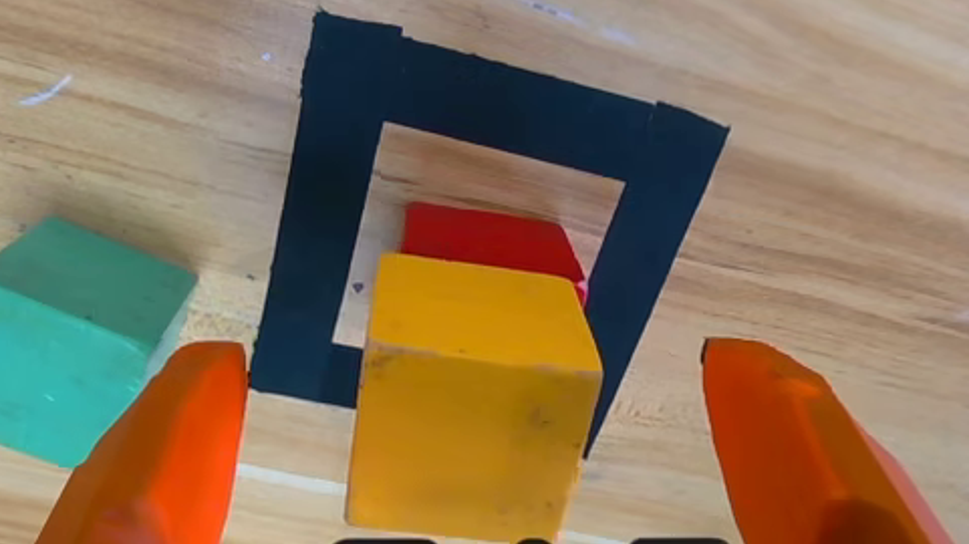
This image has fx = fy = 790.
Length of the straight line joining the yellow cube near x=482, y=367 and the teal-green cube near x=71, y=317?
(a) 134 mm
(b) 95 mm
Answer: (b) 95 mm
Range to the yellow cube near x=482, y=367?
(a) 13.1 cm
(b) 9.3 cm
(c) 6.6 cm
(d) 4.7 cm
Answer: (a) 13.1 cm
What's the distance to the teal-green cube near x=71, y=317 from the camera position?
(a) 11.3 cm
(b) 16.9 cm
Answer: (b) 16.9 cm
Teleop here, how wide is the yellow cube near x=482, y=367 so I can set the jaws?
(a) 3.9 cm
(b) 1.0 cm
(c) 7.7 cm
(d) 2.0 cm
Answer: (a) 3.9 cm
